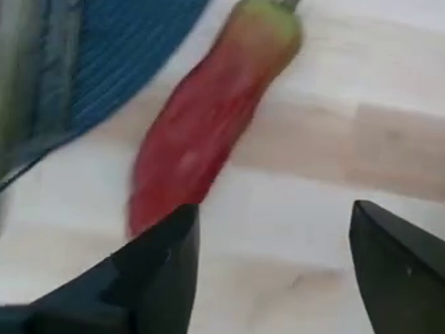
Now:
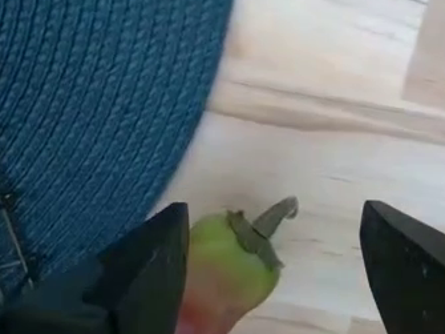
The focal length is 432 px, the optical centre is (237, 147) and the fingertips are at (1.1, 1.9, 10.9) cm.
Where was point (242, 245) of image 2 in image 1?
[273, 12]
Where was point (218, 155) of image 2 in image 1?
out of view
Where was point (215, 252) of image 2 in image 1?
[257, 10]
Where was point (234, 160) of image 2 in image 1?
out of view
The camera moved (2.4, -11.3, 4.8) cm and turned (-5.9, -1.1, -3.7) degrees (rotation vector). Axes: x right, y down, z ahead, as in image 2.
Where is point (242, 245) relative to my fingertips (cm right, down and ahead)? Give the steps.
Same point in image 1: (273, 12)
Lens distortion: small
With the camera's turn undone = (273, 12) rotated by (5.9, 1.1, 3.7) degrees = (293, -36)
Parallax in y = -36 - 245 = -281 px
Pixels from centre = -36 - 147 = -183 px
Depth = (focal length × move down - pixels from centre × move ahead) / parallax = (432 × (-11.3) - (-183) × 4.8) / (-281) = (-4881.6 - (-878.4)) / (-281) = -4003.2 / (-281) = 14.2 cm
Right of the camera = (x - centre x) × depth / focal length = (242 - 237) × 14.2 / 432 = 0.2 cm
Down from the camera = (y - centre y) × depth / focal length = (245 - 147) × 14.2 / 432 = 3.2 cm
Offset = (right, down, depth) - fingertips = (0.2, 3.2, 14.2) - (1.1, 1.9, 10.9) = (-0.9, 1.3, 3.3) cm
Is that point where the fingertips would close? no
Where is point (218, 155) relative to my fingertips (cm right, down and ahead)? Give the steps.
Same point in image 1: out of view, so can't triangulate
Estimated depth ≈ 16.3 cm
Right of the camera = (x - centre x) × depth / focal length = (218 - 237) × 16.3 / 432 = -0.7 cm
Down from the camera = (y - centre y) × depth / focal length = (155 - 147) × 16.3 / 432 = 0.3 cm
Offset = (right, down, depth) - fingertips = (-0.7, 0.3, 16.3) - (1.1, 1.9, 10.9) = (-1.8, -1.6, 5.4) cm
Is that point where the fingertips would close? no
